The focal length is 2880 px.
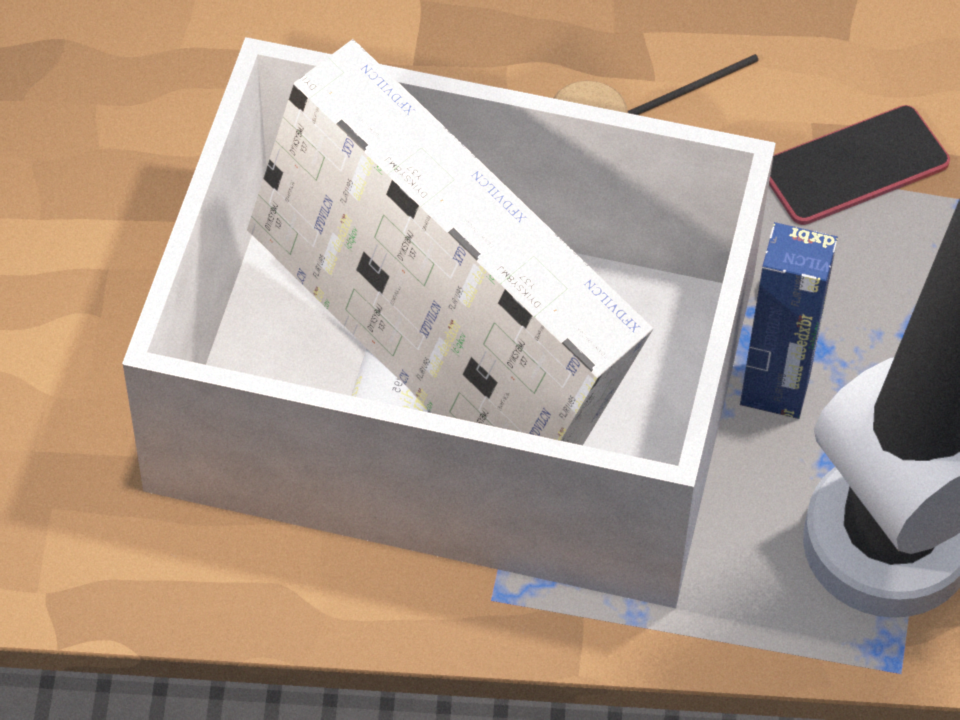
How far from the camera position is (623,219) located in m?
2.19

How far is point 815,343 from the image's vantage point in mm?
2102

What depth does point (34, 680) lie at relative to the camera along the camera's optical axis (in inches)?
115.41

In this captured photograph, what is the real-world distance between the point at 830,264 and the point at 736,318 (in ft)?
0.27

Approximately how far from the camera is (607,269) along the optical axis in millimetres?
2229

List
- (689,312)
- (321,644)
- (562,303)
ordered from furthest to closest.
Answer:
(689,312)
(321,644)
(562,303)

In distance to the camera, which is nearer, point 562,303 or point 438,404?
point 562,303

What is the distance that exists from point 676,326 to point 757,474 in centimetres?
14.1

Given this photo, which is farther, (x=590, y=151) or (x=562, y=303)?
(x=590, y=151)

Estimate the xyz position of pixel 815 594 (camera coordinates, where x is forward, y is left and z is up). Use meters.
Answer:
(2.076, -0.242, -0.169)

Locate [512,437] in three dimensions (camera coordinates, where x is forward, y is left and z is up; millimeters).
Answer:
(1946, -22, -52)

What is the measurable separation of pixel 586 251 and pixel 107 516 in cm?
42.6

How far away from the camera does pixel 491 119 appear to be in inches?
83.66

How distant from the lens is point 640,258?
222.3 centimetres

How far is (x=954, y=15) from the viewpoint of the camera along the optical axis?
2.38 metres

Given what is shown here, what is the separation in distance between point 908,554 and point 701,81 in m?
0.48

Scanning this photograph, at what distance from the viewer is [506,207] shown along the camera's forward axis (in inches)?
76.40
